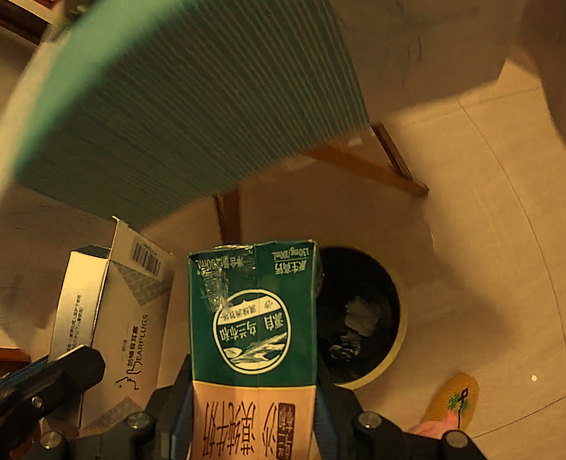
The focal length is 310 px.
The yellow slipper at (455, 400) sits 20 in from the camera.
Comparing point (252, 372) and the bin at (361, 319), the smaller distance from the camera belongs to point (252, 372).
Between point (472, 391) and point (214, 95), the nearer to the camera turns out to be point (214, 95).
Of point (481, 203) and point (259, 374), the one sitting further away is point (481, 203).
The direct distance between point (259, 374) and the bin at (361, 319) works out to 22 in.
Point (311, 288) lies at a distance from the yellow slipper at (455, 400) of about 25 in.
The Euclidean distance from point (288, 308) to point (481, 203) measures 28 in.
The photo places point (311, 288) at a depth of 4 in.
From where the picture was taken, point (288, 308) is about 4 in away.
